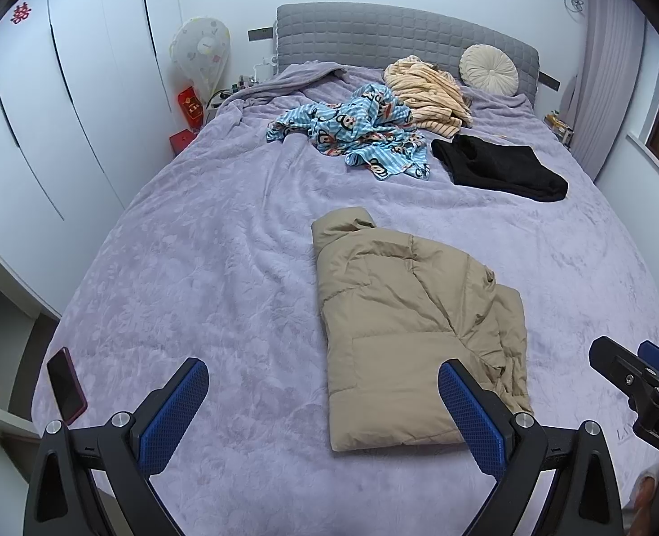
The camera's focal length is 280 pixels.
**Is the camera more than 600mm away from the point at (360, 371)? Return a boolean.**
false

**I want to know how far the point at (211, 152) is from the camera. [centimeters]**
71.0cm

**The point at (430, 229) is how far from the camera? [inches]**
22.5in

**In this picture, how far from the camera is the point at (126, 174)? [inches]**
50.3in

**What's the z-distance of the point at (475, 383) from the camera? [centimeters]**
8.8cm

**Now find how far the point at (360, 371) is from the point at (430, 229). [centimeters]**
39.2cm

